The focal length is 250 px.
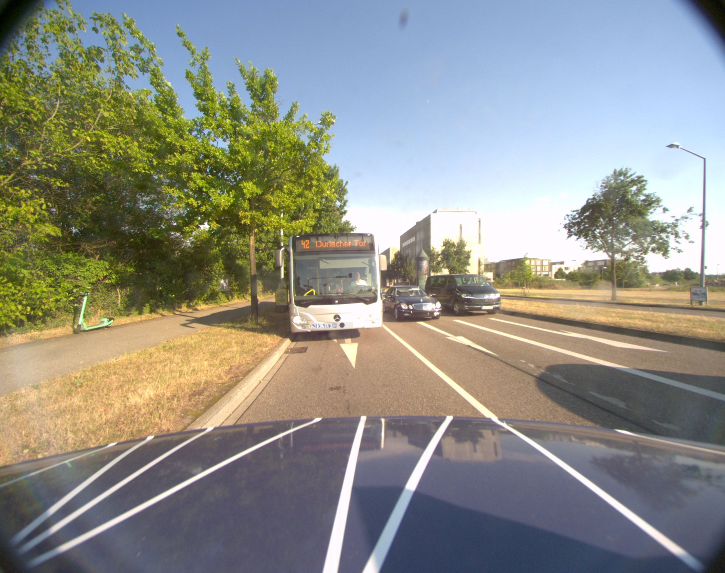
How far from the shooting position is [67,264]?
25.1 feet

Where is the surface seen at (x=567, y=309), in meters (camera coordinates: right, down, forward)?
(9.65, 0.94, 12.06)

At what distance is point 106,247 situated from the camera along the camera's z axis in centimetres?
922

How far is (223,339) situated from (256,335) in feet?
2.87

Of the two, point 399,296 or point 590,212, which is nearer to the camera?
point 399,296

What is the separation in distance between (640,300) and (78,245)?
34.4m

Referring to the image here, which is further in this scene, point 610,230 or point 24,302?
point 610,230

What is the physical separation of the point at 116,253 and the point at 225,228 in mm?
4115

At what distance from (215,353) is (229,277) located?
14.9 metres

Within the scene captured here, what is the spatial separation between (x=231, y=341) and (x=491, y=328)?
8.02m

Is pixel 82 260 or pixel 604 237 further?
pixel 604 237

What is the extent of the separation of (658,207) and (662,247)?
12.7 feet

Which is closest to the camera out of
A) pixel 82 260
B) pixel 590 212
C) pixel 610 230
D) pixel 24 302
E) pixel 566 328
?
pixel 24 302

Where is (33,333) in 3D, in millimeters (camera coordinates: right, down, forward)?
(-8526, 1136, 6575)

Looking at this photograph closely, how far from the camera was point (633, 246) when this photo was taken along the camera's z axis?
21167 millimetres

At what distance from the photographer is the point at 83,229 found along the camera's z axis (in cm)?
849

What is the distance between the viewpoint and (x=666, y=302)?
61.7 feet

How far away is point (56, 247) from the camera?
7.14 metres

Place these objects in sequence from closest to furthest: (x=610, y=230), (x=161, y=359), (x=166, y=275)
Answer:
(x=161, y=359) → (x=166, y=275) → (x=610, y=230)

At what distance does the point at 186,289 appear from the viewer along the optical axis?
1382 centimetres

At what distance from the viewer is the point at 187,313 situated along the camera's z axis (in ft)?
42.0

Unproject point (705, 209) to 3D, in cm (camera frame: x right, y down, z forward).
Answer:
(2163, -506, 1615)

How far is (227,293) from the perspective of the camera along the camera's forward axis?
1845 cm
